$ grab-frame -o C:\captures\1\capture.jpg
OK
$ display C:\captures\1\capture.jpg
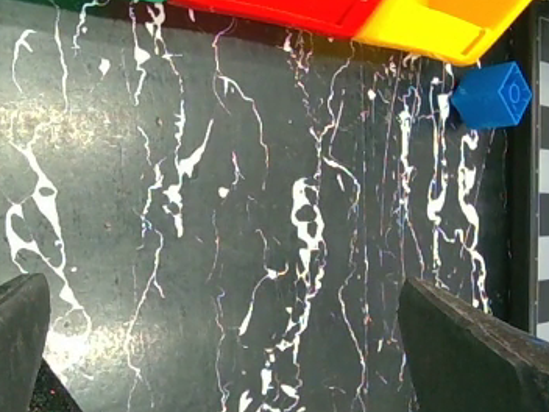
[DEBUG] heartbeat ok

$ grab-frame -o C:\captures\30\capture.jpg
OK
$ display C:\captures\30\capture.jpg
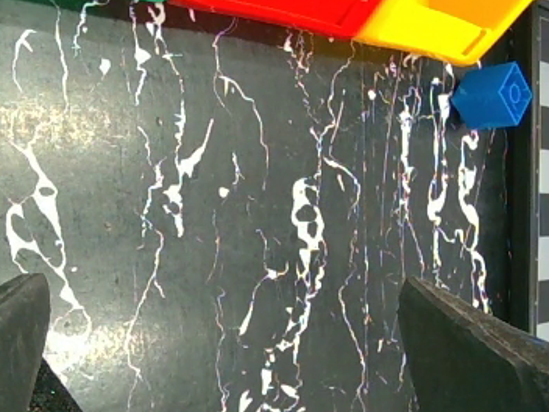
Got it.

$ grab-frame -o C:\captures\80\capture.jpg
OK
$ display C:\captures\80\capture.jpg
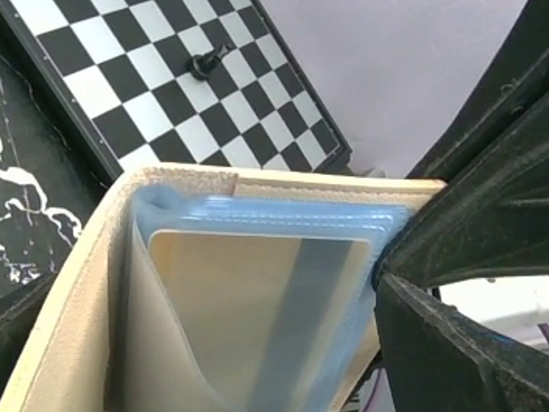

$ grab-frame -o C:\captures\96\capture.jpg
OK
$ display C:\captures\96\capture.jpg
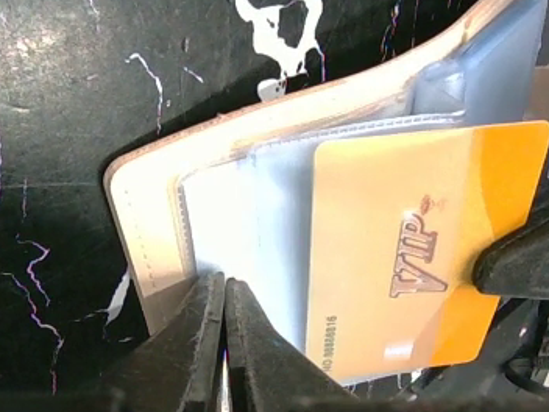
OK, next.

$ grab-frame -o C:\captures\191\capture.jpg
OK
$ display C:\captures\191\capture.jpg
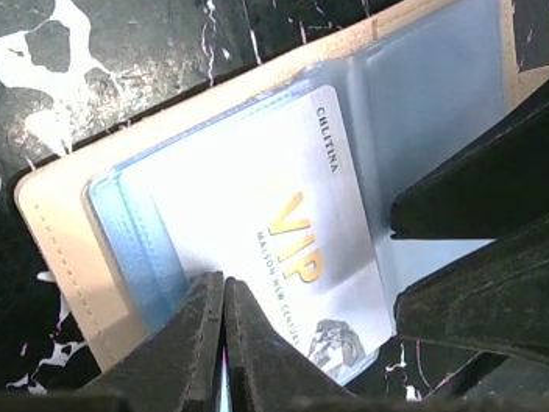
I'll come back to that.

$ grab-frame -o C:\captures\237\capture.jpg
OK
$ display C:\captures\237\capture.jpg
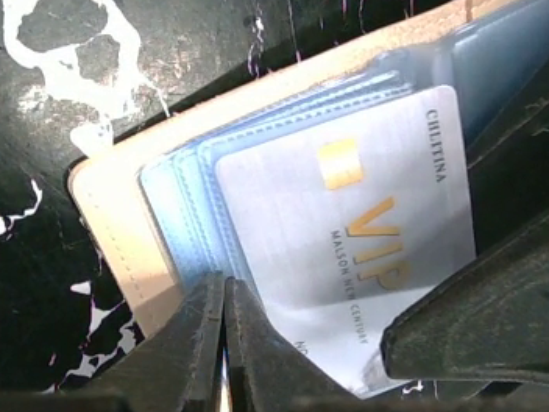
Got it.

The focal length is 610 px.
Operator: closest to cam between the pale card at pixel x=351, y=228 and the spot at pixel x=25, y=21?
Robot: the spot at pixel x=25, y=21
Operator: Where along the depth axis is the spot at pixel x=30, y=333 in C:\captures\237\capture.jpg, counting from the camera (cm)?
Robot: about 13.2 cm
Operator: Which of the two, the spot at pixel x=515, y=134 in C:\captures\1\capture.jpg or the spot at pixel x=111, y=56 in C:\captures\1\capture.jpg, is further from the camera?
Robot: the spot at pixel x=515, y=134 in C:\captures\1\capture.jpg
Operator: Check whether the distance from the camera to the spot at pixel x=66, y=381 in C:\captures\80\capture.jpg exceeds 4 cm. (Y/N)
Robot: Y
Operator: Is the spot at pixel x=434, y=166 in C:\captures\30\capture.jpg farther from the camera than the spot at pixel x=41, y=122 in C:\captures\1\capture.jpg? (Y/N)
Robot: Y
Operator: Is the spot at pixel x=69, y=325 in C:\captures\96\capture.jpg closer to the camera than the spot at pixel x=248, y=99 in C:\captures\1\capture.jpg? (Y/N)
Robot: Y
